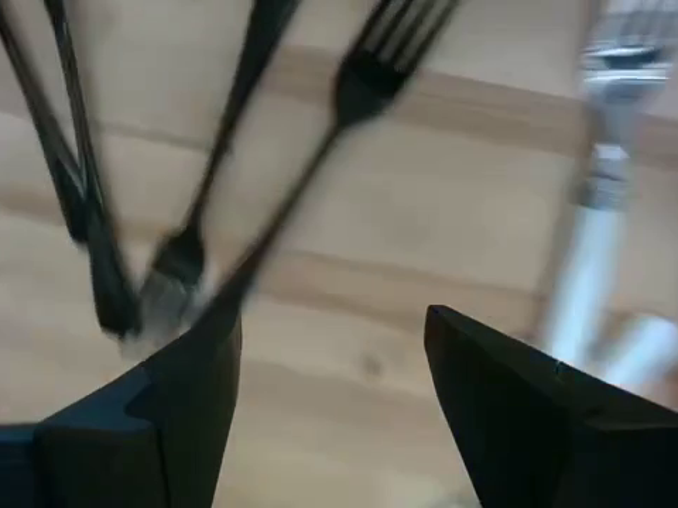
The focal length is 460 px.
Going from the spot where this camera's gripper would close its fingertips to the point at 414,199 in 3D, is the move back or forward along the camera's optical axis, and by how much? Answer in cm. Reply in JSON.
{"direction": "forward", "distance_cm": 7.1}

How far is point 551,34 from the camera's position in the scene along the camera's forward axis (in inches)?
6.26

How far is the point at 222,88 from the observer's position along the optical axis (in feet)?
0.56

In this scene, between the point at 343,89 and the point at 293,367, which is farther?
the point at 293,367

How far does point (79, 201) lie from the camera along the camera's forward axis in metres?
0.19

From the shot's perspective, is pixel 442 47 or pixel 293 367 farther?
pixel 293 367

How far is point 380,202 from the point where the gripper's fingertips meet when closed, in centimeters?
8.3

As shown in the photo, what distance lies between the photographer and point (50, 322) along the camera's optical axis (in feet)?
0.69

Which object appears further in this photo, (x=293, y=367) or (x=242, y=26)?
(x=293, y=367)

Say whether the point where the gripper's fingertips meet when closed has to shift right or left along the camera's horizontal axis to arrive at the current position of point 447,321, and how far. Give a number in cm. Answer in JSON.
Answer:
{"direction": "right", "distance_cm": 2.1}

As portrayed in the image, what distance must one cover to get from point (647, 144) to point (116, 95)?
0.646 feet

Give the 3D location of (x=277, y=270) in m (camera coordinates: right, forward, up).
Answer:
(-0.026, 0.194, -0.007)

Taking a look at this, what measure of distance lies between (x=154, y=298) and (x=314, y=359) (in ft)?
0.25

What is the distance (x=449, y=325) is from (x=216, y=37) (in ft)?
0.44

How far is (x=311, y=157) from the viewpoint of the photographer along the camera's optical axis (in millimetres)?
177

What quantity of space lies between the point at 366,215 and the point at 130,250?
10.4cm

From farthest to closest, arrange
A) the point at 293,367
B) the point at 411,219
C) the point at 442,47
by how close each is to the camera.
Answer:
the point at 293,367 > the point at 411,219 > the point at 442,47

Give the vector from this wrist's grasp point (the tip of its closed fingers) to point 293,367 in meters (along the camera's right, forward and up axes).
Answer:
(-0.023, 0.100, -0.034)

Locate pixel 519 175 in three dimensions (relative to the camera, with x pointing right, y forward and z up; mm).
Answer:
(66, 175, 29)

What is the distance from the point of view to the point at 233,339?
9.3cm

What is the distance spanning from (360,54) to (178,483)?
0.15 m

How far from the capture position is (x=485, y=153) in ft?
0.57

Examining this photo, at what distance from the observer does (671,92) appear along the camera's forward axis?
16.3 centimetres

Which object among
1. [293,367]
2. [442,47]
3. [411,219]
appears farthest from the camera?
[293,367]

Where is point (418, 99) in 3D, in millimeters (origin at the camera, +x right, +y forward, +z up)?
(28, 168, 56)

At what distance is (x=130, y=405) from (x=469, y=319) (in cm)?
6.9

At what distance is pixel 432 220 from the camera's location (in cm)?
18.3
